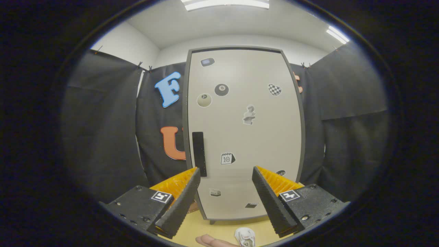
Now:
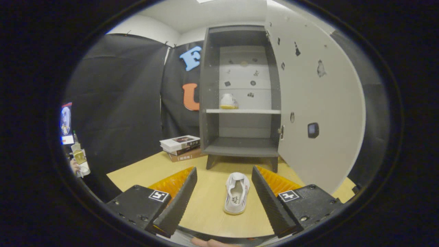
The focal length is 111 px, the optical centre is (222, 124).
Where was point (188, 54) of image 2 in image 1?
[165, 83]
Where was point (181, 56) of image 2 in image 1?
[156, 85]
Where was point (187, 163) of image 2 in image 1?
hidden
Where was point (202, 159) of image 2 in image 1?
hidden
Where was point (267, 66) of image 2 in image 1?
hidden
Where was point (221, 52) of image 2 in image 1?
hidden
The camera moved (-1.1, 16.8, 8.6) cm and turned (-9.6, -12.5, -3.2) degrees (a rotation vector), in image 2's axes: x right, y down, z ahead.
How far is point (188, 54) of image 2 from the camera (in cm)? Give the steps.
In image 1: (165, 83)
Lens distortion: too large to triangulate
Depth by eye ≈ 96.6 cm
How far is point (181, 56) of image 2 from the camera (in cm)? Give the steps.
In image 1: (156, 85)
Lens distortion: too large to triangulate
Depth by eye ≈ 99.0 cm
